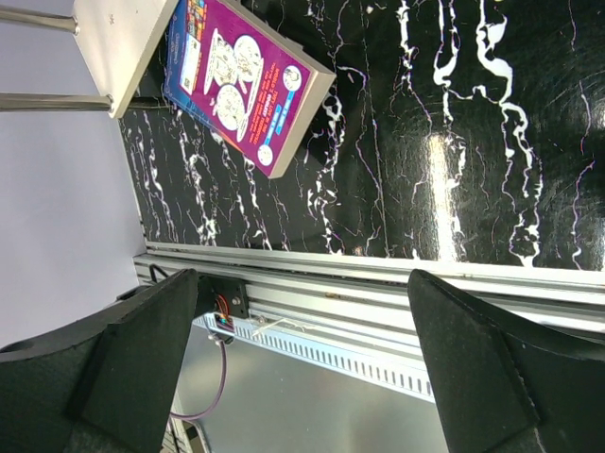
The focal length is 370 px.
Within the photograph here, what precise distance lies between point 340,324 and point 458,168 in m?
0.25

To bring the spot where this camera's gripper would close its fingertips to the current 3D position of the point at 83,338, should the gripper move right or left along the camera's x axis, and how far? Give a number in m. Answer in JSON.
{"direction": "left", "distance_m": 0.047}

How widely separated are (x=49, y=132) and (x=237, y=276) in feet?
1.65

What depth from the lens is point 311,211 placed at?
47.6 cm

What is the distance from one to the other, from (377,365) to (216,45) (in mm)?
424

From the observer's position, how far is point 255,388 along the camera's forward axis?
0.66m

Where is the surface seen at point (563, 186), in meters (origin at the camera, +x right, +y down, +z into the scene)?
(0.207, -0.035, 0.294)

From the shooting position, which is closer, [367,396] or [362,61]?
[362,61]

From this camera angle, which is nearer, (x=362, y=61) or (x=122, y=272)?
(x=362, y=61)

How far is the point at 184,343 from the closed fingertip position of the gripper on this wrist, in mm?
50

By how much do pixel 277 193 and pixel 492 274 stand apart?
0.928 feet

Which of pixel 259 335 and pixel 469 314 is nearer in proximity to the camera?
pixel 469 314

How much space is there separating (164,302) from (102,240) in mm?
814

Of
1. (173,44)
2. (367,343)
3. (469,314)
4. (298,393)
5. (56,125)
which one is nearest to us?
(469,314)

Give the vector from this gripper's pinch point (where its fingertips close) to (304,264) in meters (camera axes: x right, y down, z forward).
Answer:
(0.000, 0.027, 0.359)

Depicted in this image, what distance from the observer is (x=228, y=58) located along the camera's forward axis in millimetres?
401

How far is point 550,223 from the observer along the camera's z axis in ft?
1.00

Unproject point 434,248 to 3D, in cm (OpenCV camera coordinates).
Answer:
(13.1, 1.9, 37.9)

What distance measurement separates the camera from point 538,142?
0.30 meters

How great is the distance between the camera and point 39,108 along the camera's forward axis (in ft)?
1.76

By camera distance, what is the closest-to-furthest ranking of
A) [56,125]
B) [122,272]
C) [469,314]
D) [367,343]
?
1. [469,314]
2. [367,343]
3. [56,125]
4. [122,272]

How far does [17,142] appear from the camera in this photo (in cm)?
69.6

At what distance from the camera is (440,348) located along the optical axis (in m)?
0.11

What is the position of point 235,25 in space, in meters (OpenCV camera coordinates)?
(-0.072, -0.211, 0.377)

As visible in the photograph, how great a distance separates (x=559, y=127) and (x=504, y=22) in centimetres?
9.5

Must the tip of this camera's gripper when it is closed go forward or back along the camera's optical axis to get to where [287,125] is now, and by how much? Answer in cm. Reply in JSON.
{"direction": "forward", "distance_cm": 22.8}

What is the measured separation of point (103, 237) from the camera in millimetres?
821
